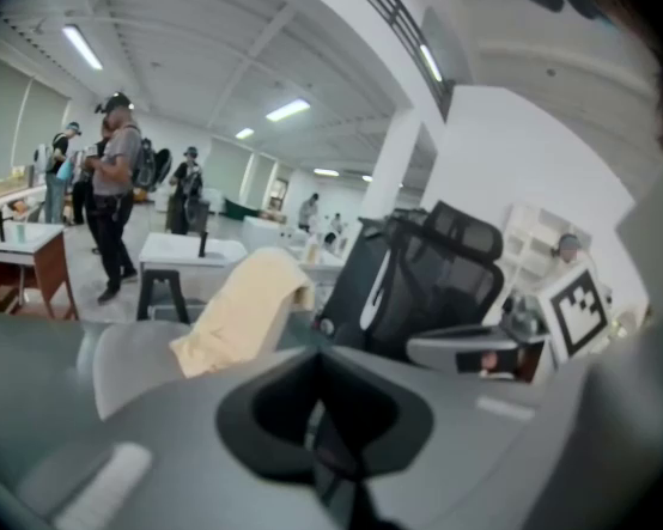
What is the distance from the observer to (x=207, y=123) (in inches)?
132.95

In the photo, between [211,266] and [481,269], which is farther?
[211,266]

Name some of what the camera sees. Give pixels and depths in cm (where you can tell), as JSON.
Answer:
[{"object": "cream garment", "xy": [244, 308], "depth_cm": 45.0}, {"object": "light grey chair", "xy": [129, 364]}, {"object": "black chair", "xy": [421, 275], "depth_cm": 65.4}]

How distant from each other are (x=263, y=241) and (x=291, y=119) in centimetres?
264.5

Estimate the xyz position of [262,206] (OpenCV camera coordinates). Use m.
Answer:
(-2.330, -2.008, 5.682)

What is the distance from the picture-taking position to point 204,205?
258.2 centimetres

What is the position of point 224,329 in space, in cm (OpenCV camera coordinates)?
(-33.5, 20.8, 49.7)

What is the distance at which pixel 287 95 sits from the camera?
2.138 meters

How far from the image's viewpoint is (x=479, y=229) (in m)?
0.614

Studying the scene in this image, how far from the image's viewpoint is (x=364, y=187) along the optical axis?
4.926 metres

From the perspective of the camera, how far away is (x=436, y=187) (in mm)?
2139

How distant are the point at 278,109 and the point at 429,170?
2991mm

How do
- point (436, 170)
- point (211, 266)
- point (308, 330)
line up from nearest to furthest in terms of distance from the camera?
point (211, 266) → point (308, 330) → point (436, 170)

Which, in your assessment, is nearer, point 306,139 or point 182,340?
point 182,340

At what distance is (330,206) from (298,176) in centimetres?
160.9

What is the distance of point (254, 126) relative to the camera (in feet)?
11.875

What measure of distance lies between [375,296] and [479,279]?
689 millimetres

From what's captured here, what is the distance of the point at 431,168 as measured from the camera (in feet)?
9.962
